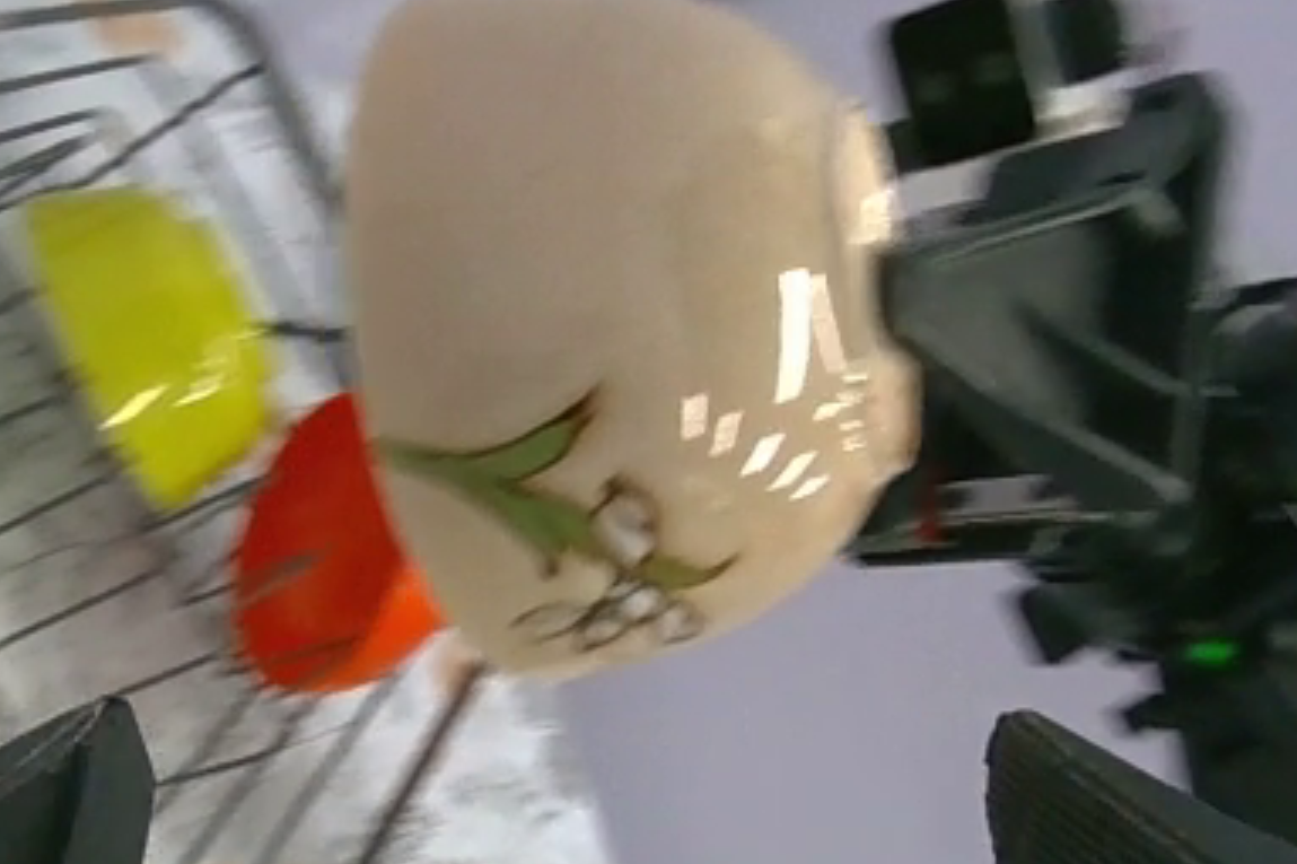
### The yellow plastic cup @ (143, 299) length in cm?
I'd guess 9.8 centimetres.

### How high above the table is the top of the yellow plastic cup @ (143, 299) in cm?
It reaches 10.1 centimetres.

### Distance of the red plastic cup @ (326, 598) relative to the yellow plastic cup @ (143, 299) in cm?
Close to 12.2 centimetres.

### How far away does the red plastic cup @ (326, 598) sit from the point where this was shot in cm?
51.1 centimetres.

